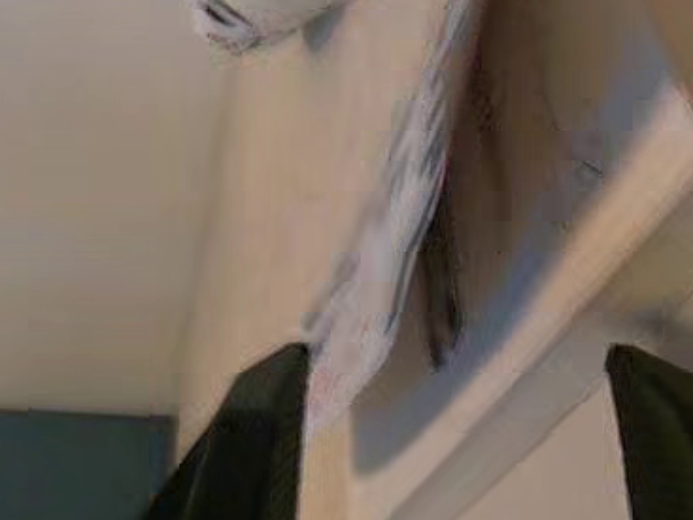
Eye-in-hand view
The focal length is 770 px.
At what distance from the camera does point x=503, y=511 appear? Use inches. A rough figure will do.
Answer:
Roughly 5 inches
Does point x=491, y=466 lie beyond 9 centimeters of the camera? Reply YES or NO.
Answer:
YES
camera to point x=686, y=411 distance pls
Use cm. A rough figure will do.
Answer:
Roughly 8 centimeters
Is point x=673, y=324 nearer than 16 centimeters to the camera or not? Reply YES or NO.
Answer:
YES
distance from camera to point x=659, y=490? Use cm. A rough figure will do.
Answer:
Roughly 8 centimeters
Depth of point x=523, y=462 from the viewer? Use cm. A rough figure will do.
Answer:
Roughly 13 centimeters
